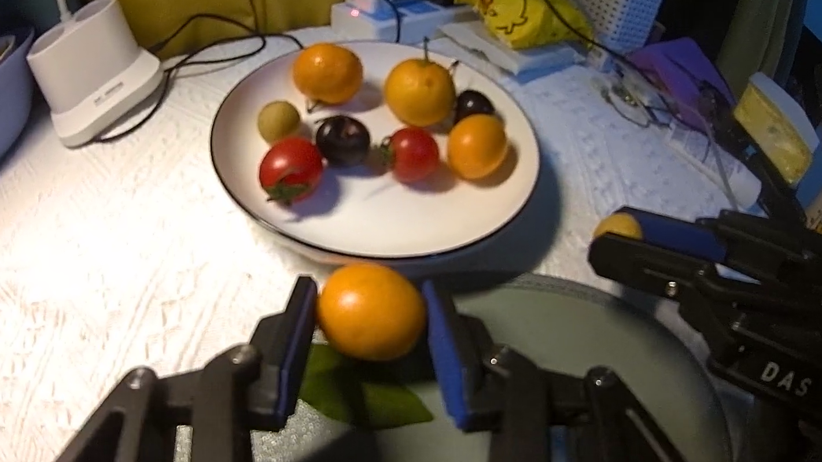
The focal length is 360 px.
In image coordinates where y increases downward, which object has the smaller y value: the cherry tomato located at (291, 167) or the green leaf?
The cherry tomato
Does the orange located at (369, 310) fail to be nearer the camera than the cherry tomato located at (291, 167)?
No
